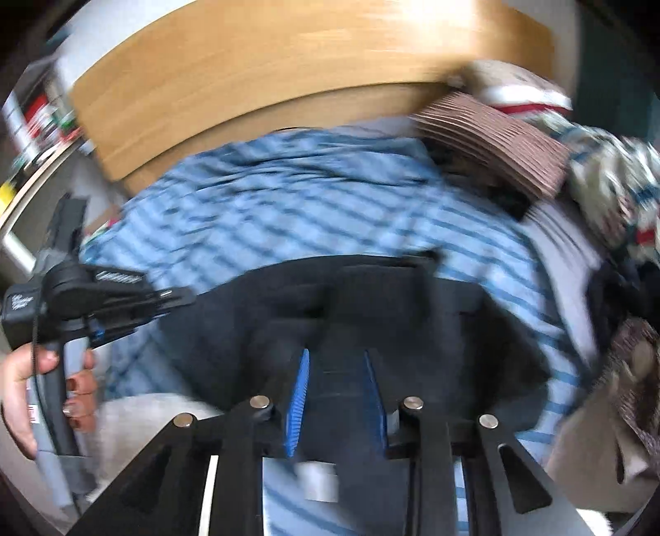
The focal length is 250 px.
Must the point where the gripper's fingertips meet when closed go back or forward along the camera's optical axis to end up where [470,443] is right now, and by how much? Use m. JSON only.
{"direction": "back", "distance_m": 0.069}

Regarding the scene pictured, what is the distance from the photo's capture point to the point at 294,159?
0.411 metres

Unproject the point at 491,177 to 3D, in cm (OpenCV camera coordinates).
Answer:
(26.3, -18.1, 32.7)

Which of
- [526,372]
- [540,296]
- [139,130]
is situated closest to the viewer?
[526,372]

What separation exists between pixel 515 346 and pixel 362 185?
0.319 metres

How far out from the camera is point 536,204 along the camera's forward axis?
28.8 cm

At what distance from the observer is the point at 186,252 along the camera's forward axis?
13.80 inches

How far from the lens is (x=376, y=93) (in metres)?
0.461

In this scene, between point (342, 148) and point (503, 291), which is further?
point (342, 148)

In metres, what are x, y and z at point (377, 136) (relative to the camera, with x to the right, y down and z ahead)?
(0.093, -0.302, 0.435)

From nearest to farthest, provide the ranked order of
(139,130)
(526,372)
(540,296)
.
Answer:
(526,372), (540,296), (139,130)

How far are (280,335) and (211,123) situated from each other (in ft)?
1.619

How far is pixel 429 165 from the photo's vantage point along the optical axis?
369 millimetres

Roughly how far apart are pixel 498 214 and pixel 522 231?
0.048 m

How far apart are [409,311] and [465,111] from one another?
1.268 ft

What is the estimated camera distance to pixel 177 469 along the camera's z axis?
1.85 inches

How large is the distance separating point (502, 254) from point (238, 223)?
0.386 meters

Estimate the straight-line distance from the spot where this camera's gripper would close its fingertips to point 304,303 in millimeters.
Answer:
132

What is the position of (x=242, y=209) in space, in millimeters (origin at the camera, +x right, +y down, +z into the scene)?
(-140, -126, 375)

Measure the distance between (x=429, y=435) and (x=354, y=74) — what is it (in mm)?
621

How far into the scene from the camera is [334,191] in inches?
15.02

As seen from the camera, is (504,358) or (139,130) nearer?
(504,358)

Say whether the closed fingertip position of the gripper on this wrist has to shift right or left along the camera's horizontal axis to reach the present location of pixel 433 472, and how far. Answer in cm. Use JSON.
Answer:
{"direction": "right", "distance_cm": 2.5}

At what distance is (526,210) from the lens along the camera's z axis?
0.305 meters

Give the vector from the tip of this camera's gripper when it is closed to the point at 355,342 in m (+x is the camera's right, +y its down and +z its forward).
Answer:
(0.020, 0.010, 0.088)

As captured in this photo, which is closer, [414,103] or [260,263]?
[260,263]

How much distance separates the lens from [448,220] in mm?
328
